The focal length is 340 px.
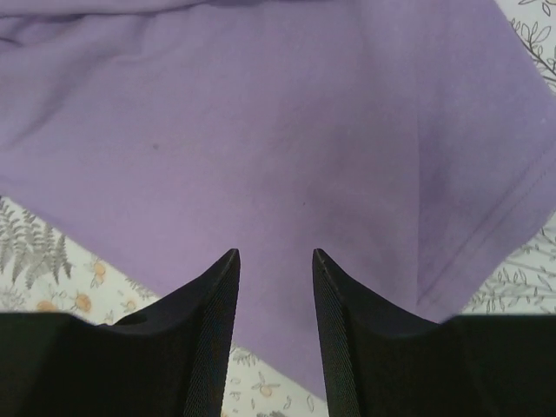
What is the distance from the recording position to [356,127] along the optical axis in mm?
196

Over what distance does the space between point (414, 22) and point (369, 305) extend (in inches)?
6.26

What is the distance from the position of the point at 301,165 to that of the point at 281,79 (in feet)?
0.175

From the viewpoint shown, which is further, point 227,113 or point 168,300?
point 227,113

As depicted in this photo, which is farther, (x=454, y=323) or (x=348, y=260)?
(x=348, y=260)

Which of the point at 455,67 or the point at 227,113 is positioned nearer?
the point at 455,67

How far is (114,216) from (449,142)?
0.813ft

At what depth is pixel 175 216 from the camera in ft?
0.834

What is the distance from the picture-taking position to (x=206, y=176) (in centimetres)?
23.8

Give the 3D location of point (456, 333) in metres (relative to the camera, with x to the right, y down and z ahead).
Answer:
(0.018, 0.012, 0.034)

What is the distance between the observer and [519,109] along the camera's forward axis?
167 millimetres

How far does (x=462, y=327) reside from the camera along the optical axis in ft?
0.111

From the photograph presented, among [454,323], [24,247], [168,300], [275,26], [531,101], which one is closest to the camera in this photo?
[454,323]

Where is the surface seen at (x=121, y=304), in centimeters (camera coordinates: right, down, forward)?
(-13.6, 8.0, 29.4)

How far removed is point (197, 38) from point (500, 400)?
241 millimetres

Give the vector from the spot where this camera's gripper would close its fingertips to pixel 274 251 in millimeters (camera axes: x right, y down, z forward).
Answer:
(-1, 7, 81)

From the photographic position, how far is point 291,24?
198 millimetres

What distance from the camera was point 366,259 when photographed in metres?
0.209

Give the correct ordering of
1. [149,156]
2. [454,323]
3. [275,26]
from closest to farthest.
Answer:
[454,323]
[275,26]
[149,156]

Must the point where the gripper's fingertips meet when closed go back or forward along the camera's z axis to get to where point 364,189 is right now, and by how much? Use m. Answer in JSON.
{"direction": "forward", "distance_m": 0.052}

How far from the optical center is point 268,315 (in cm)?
24.2

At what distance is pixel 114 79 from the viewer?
250 mm

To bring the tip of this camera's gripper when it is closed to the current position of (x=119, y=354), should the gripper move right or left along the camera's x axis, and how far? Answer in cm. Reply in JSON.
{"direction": "left", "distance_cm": 2.0}

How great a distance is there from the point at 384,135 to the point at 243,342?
176 millimetres

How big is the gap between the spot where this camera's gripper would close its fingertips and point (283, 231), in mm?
76

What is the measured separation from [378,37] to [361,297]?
0.152 m

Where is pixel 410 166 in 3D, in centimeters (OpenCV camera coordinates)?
(7.4, -2.6, 19.0)
